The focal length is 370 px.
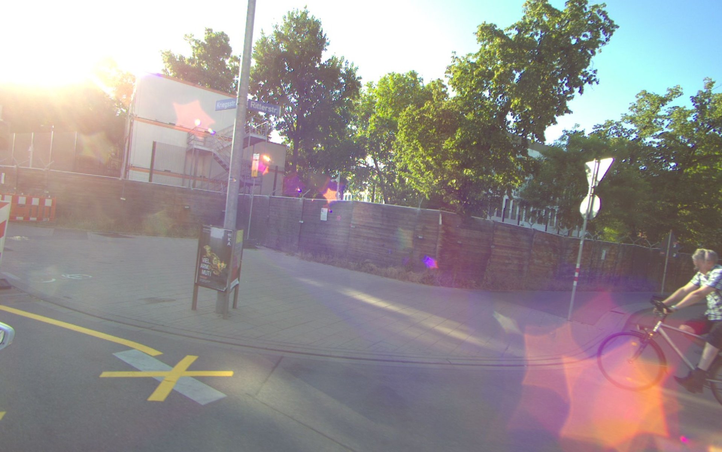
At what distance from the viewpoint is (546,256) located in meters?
14.4

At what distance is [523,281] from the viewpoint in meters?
13.4

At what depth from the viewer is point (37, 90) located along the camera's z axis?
3305 centimetres

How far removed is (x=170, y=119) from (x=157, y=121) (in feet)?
2.23

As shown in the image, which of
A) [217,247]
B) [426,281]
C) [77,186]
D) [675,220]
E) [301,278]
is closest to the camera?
[217,247]

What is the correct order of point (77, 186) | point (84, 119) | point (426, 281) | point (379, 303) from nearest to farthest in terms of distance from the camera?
point (379, 303) < point (426, 281) < point (77, 186) < point (84, 119)

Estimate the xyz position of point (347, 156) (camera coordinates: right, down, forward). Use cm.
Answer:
(-179, -900, 4352)

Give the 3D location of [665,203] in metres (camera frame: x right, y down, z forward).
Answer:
(18.21, -1.86, 22.28)

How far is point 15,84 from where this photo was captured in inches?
1254

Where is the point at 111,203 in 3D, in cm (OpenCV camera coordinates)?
(-1051, -133, 1550)

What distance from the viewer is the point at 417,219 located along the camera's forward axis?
1151 cm

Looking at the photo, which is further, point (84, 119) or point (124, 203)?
point (84, 119)

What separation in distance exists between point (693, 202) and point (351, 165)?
29069 millimetres

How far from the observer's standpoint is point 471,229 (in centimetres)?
1191

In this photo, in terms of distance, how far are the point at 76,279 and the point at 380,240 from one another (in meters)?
7.91

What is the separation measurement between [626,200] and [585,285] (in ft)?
16.2

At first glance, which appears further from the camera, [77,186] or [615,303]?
[77,186]

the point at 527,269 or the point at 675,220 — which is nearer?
the point at 527,269

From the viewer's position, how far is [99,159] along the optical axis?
69868mm

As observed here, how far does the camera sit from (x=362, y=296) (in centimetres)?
817

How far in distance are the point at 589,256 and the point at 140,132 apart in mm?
24782

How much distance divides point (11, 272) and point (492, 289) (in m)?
12.0

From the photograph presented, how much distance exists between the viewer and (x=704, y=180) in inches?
874
